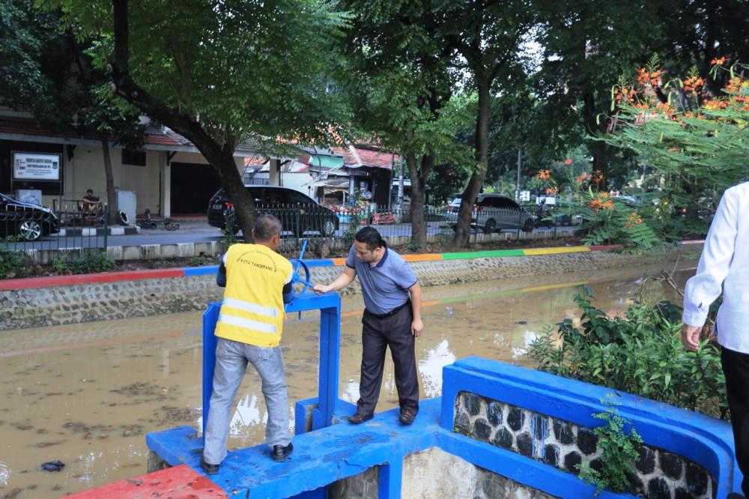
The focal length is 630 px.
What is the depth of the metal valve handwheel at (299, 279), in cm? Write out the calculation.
Opposite edges: (297, 257), (304, 291)
Real span ≈ 24.1 cm
Apparent span = √((304 − 297)² + (291 − 257)²) = 35 px
Depth = focal length × real span / apparent span = 630 × 24.1 / 35 = 433.8 cm
